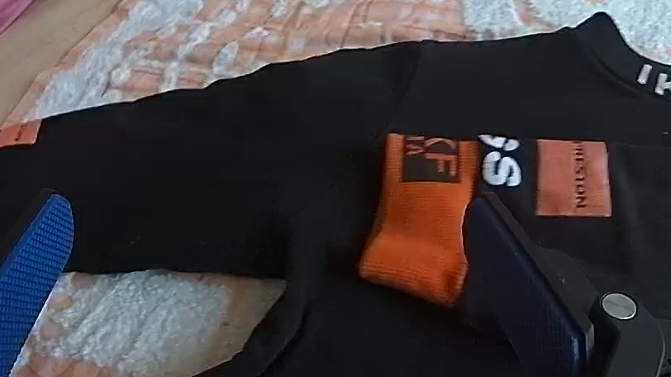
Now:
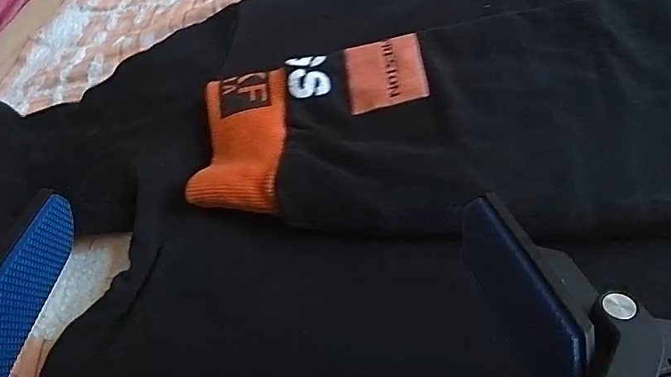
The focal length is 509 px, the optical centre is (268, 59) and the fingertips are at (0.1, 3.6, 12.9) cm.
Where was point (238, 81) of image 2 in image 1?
[425, 143]
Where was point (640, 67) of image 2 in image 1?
out of view
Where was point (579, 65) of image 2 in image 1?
out of view
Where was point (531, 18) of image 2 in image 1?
out of view
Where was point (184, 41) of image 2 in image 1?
[349, 66]
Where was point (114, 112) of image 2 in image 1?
[256, 128]
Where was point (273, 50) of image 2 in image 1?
[451, 110]
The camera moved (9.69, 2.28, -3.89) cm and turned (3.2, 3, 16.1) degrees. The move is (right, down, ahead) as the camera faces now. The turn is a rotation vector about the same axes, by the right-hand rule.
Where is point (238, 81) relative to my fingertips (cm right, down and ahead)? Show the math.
Match in image 1: (425, 143)
Lens distortion: small
With the camera's turn undone = (425, 143) rotated by (-3.2, -3, -16.1) degrees = (419, 128)
Shift in x = 419 - 238 = 181 px
Pixels from centre = 419 - 268 = 151 px
Depth = (focal length * move right - pixels from centre * move ahead) / shift = (509 * 9.69 - 151 * (-3.89)) / 181 = (4932.21 - (-587.39)) / 181 = 5519.6 / 181 = 30.5 cm
Right of the camera = (x - centre x) * depth / focal length = (238 - 268) * 30.5 / 509 = -1.8 cm
Down from the camera = (y - centre y) * depth / focal length = (81 - 59) * 30.5 / 509 = 1.3 cm
Offset = (right, down, depth) - fingertips = (-1.8, 1.3, 30.5) - (0.1, 3.6, 12.9) = (-1.9, -2.3, 17.6) cm
Between the fingers? no
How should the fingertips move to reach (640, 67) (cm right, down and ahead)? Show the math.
Match in image 1: out of view, so can't triangulate
Depth ≈ 20.5 cm
Right of the camera ≈ 18.6 cm
Down from the camera ≈ 0.4 cm
Offset = (right, down, depth) - fingertips = (18.6, 0.4, 20.5) - (0.1, 3.6, 12.9) = (18.5, -3.2, 7.6) cm
Between the fingers? no
